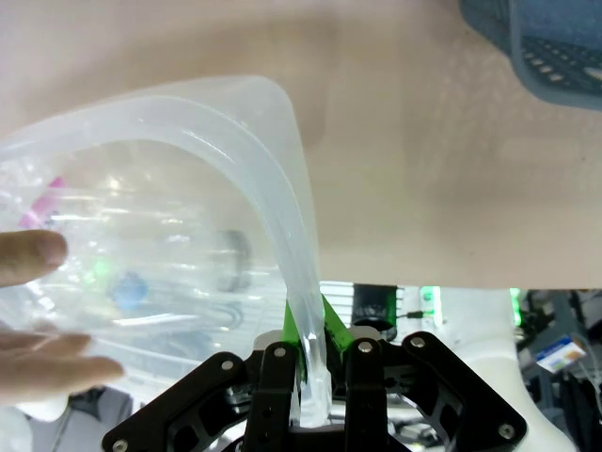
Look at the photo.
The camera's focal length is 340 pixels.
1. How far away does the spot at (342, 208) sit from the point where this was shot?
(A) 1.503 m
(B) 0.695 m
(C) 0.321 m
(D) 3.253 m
C
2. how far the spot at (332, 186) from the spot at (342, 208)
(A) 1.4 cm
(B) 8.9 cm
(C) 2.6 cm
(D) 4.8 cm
C
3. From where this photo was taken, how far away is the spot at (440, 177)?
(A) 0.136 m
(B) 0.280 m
B
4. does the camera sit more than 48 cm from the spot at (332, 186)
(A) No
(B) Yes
A
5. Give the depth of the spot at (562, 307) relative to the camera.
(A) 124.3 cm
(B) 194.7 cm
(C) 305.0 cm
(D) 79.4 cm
A
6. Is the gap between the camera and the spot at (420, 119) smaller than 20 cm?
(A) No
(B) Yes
A
